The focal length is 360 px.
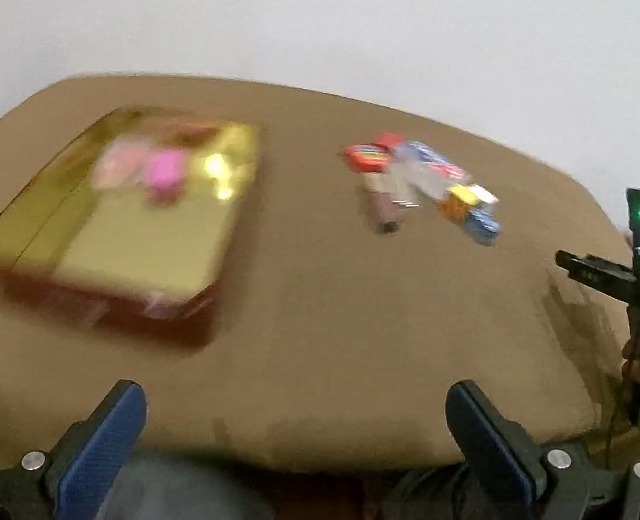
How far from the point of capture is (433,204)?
1.364 ft

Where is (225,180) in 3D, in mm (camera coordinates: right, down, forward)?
(-97, -83, 355)

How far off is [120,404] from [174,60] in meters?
0.66

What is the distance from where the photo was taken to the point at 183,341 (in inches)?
8.82

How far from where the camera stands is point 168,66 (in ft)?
1.81

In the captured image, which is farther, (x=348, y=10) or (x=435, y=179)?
(x=348, y=10)

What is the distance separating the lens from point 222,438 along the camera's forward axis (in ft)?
0.64

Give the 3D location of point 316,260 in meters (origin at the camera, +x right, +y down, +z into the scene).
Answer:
(-0.003, 0.000, 0.309)

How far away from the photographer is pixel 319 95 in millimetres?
577

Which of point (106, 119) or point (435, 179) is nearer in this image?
point (106, 119)

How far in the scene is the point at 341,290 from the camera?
292mm

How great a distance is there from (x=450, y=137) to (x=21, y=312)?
2.162 feet

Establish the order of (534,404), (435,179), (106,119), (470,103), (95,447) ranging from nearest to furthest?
1. (95,447)
2. (534,404)
3. (106,119)
4. (435,179)
5. (470,103)

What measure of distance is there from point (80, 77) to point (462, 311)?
0.74 meters

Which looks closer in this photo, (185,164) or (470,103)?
(185,164)

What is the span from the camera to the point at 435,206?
1.353 feet

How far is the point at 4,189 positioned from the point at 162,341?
0.991 ft

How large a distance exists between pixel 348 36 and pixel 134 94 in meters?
0.37

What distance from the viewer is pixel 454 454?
0.22 m

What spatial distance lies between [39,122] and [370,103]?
1.844 feet

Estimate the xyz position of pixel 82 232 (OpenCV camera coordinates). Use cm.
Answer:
(-21.3, -2.8, 26.9)

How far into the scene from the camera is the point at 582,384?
0.913 ft

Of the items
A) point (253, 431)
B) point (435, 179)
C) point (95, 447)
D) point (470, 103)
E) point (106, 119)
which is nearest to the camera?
point (95, 447)
